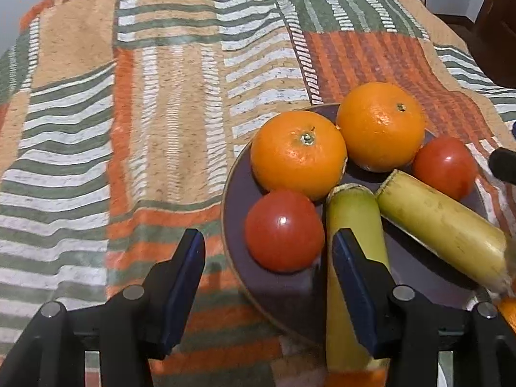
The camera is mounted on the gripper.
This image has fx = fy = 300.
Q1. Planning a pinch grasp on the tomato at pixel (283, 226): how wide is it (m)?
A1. 0.043 meters

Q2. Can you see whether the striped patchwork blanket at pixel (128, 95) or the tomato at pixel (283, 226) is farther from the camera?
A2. The striped patchwork blanket

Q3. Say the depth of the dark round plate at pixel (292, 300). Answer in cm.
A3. 15.6 centimeters

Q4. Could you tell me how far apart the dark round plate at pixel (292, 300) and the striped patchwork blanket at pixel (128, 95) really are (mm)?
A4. 230 millimeters

